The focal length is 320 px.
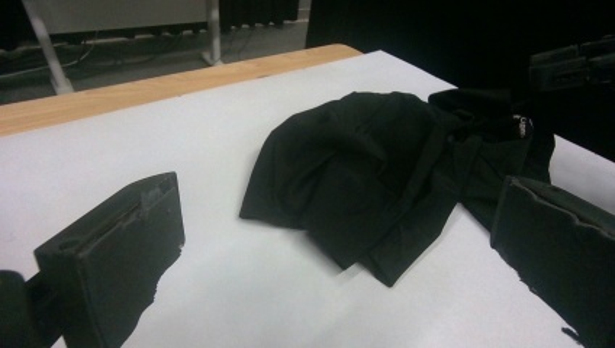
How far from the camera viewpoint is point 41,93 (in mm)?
1391

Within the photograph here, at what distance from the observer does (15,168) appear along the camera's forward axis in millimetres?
261

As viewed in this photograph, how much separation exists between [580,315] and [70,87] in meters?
1.808

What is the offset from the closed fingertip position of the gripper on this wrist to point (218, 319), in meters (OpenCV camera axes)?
(-0.065, 0.083, 0.082)

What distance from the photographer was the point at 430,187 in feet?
0.919

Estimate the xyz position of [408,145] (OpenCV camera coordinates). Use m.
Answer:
(0.101, -0.029, 0.316)

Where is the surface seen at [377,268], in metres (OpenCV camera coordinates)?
(0.053, 0.071, 0.235)

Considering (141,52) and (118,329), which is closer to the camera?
(118,329)

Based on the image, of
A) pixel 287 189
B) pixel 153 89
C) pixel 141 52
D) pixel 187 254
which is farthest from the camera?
pixel 141 52

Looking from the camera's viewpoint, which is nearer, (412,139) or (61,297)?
(61,297)

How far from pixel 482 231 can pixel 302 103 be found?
25.4cm

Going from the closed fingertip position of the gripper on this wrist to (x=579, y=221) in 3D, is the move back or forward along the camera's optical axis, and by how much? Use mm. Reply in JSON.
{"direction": "back", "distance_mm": 48}

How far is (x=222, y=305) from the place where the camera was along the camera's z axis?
203 millimetres

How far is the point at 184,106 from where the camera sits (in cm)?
36.8

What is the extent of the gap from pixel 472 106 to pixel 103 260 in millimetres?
396

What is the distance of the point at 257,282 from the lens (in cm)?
21.8

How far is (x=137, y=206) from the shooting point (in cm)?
7.1

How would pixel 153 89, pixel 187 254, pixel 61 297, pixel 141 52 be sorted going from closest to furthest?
pixel 61 297 < pixel 187 254 < pixel 153 89 < pixel 141 52

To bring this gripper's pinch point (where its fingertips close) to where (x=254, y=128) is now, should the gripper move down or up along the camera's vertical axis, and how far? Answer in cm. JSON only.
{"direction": "up", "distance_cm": 6.0}

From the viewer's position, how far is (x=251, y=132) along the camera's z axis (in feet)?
1.143

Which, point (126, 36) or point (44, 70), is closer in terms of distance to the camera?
point (44, 70)

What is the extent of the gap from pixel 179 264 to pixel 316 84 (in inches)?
12.79

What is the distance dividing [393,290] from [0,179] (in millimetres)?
321

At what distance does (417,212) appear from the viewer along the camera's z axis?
0.877 feet

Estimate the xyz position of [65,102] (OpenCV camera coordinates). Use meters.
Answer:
(-0.290, -0.087, 0.375)

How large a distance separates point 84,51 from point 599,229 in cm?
214.5

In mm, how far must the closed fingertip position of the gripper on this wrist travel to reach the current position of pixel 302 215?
146
